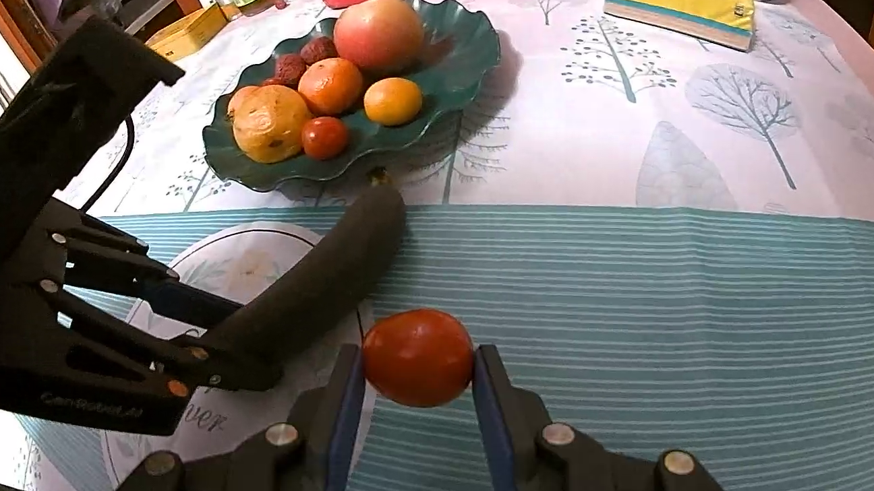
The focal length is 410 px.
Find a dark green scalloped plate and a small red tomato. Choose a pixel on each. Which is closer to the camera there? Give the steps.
Dark green scalloped plate: pixel (458, 54), depth ≈ 28.3 cm
Small red tomato: pixel (417, 355), depth ≈ 11.0 cm
Compare the depths: 11.0 < 28.3
Closer to the camera: small red tomato
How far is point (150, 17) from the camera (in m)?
1.21
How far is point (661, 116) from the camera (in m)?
0.21
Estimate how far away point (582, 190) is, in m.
0.20
